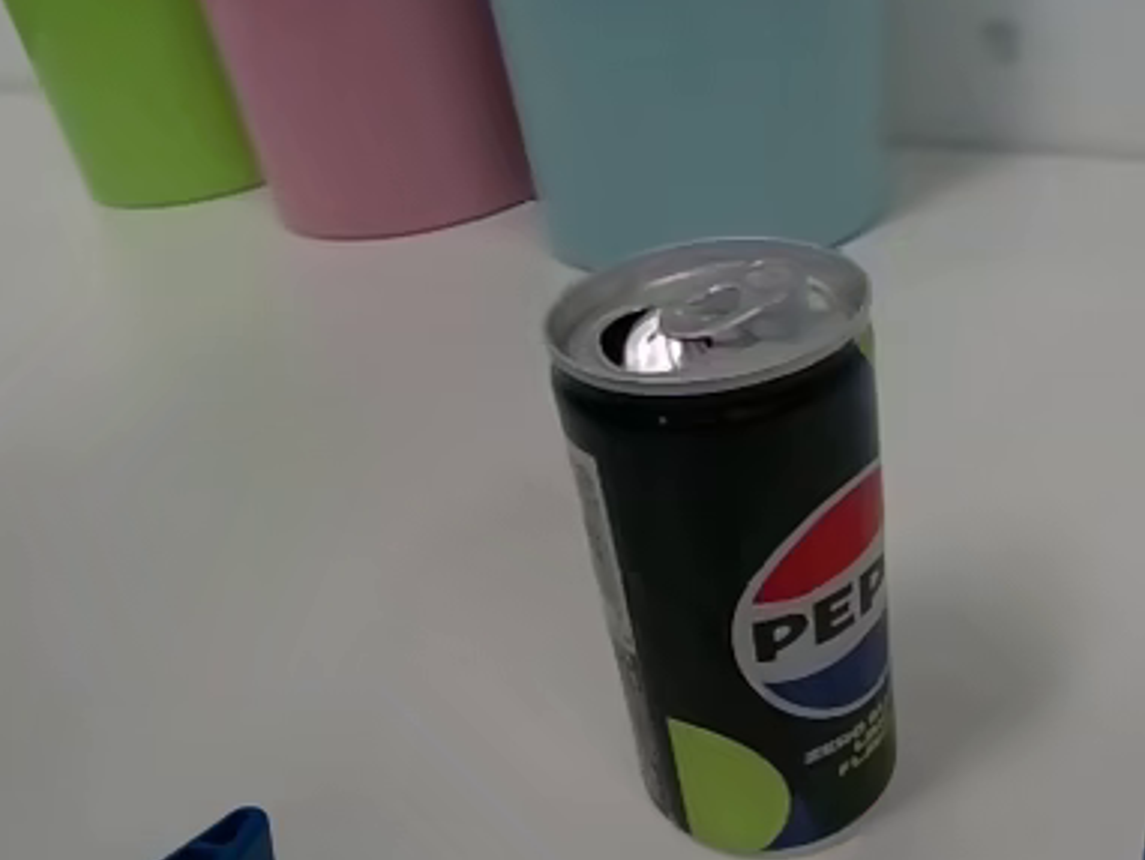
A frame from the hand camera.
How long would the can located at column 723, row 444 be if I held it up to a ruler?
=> Roughly 112mm.
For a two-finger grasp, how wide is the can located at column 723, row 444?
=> Probably around 48mm.
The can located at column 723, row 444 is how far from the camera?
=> It's 172mm away.
